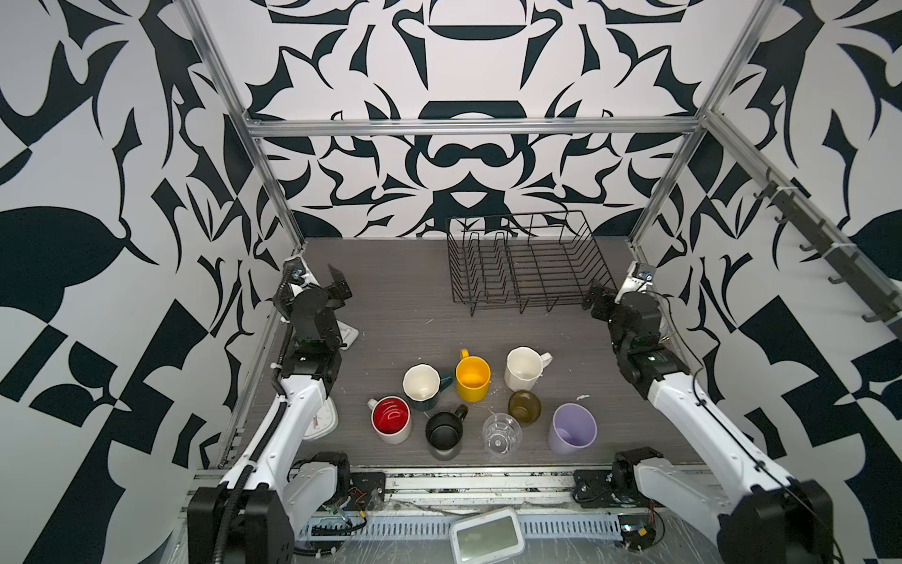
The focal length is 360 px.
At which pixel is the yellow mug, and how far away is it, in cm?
(472, 375), 90.2 cm
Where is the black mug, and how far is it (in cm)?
(444, 430), 82.7 cm
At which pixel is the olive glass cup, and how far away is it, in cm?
(525, 407), 85.9 cm
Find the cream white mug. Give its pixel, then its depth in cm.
(524, 365), 88.8 cm
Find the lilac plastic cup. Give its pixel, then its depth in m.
(570, 432), 0.829 m
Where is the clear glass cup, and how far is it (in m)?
(502, 433), 0.830 m
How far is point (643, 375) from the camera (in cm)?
57.7
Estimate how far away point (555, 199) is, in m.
1.17
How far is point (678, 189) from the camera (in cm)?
105.8
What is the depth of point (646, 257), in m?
1.24
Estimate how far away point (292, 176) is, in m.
1.08
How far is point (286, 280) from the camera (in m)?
0.52
